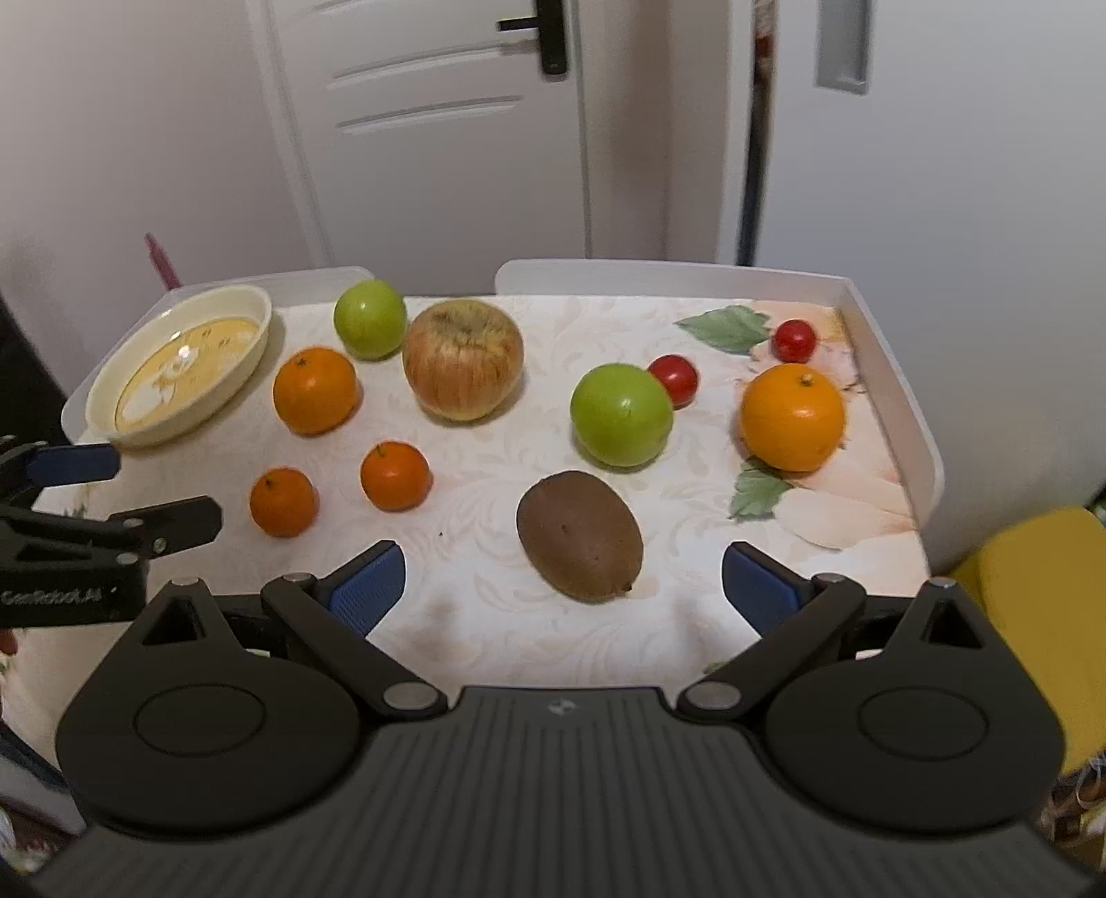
(1) Is the brown fuzzy kiwi at x=579, y=544 more than 3 centimetres in width? True or false?
Solution: True.
(2) The pale floral cloth at x=867, y=455 is how far from the camera in centimeters? A rough figure will do.
Solution: 25 centimetres.
(3) Between the white panelled door at x=443, y=104 and the brown fuzzy kiwi at x=579, y=544, which is further from where the shot was taken?
Solution: The white panelled door.
